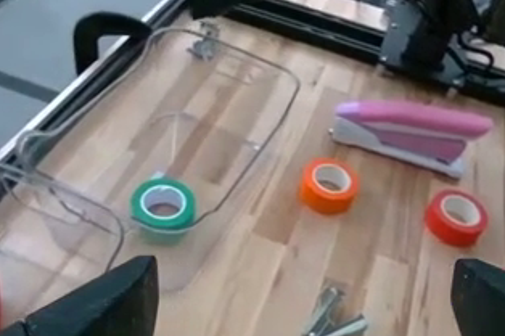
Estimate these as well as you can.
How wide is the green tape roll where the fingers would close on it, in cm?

5.8 cm

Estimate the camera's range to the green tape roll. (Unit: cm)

50.3 cm

